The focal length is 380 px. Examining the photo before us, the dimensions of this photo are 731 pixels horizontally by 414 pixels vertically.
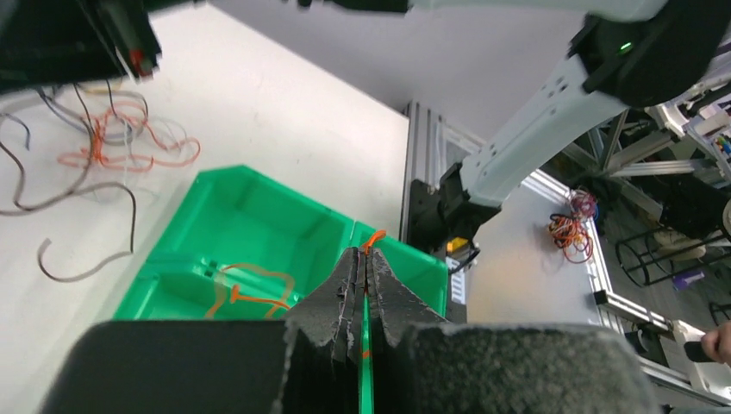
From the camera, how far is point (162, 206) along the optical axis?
0.406 m

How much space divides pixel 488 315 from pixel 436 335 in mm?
620

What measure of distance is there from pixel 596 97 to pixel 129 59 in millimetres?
369

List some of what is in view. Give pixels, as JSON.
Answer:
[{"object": "orange wire", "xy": [374, 239]}]

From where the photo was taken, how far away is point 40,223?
34.0 centimetres

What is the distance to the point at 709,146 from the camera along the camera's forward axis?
65.60 inches

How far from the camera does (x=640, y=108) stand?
0.327 metres

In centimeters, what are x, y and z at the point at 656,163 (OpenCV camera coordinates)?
(144.9, -23.7, 187.5)

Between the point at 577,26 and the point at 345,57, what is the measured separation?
0.400 metres

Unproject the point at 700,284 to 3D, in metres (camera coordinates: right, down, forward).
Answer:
(3.023, 0.677, 3.386)

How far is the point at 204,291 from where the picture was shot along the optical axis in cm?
34.7

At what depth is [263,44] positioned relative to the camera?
609 mm

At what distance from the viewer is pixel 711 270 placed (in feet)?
12.060

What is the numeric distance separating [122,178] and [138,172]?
0.055 ft

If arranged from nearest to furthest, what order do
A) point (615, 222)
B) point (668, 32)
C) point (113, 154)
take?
point (668, 32) < point (113, 154) < point (615, 222)

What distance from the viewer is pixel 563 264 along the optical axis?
79.3cm

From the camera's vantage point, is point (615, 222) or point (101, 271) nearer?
point (101, 271)

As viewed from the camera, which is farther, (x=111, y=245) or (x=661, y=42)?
(x=111, y=245)
